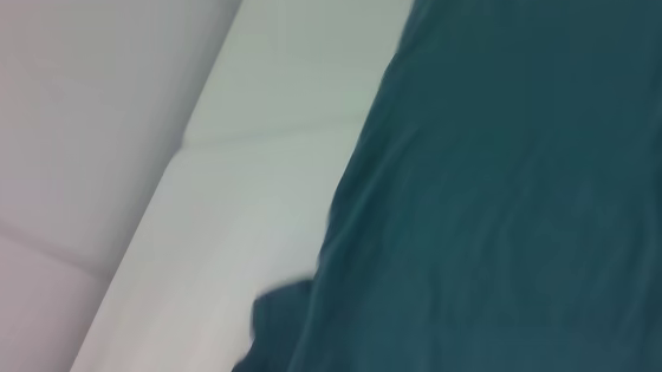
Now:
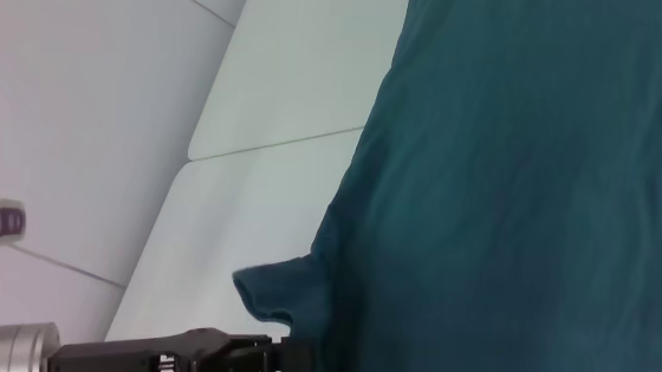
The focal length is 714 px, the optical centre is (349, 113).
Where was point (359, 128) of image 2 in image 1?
[363, 114]
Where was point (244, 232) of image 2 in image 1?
[238, 218]
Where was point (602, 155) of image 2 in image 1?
[616, 150]
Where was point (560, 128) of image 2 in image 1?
[573, 120]
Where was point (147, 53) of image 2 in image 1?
[146, 33]
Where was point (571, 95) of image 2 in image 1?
[585, 85]
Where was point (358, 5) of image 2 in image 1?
out of view
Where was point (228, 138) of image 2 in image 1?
[226, 122]
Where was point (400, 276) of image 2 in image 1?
[397, 270]
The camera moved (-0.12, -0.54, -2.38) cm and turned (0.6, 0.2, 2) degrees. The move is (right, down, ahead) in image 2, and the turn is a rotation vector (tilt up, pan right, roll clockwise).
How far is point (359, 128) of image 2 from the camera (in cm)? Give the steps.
In image 1: (363, 114)
Lens distortion: small
Corrected for the turn = (363, 114) rotated by (-0.6, -0.2, -2) degrees = (361, 121)
Shift in y = 121 − 128 = -7 px, too small to triangulate
Depth by eye ≈ 64.8 cm
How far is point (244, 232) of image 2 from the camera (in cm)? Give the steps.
In image 1: (238, 218)
Lens distortion: small
Corrected for the turn = (238, 218) rotated by (-0.6, -0.2, -2) degrees = (239, 230)
Shift in x = 239 − 244 = -5 px, too small to triangulate
Depth by eye ≈ 71.7 cm
